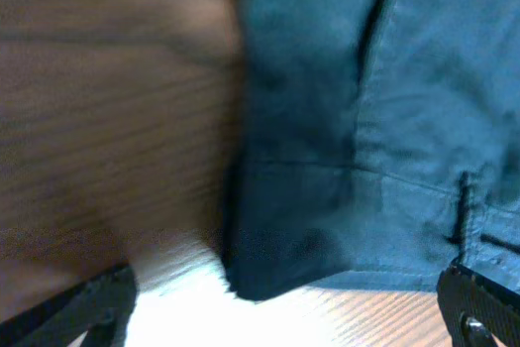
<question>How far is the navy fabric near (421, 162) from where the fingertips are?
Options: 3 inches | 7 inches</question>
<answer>3 inches</answer>
